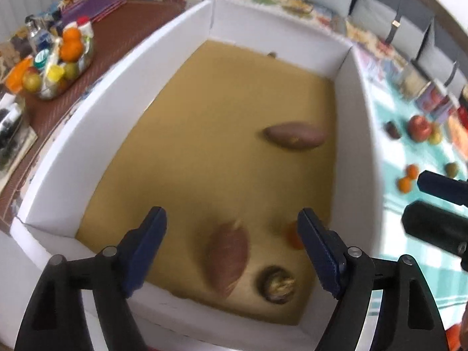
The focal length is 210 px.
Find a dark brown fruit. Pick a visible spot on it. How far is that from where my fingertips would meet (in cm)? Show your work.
Where the fingertips would meet: pixel (230, 209), depth ≈ 13.1 cm
Dark brown fruit: pixel (295, 135), depth ≈ 25.9 cm
Forward = object depth - fingertip depth = 25.9 - 13.1 = 12.8 cm
Right of the fingertips ≈ 8.5 cm
Down from the fingertips ≈ -6.1 cm
Total distance = √(forward² + right² + down²) = √(12.8² + 8.5² + (-6.1)²) = 16.5 cm
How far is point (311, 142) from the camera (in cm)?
26.3
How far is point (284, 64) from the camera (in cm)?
38.4
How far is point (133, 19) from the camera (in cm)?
58.3
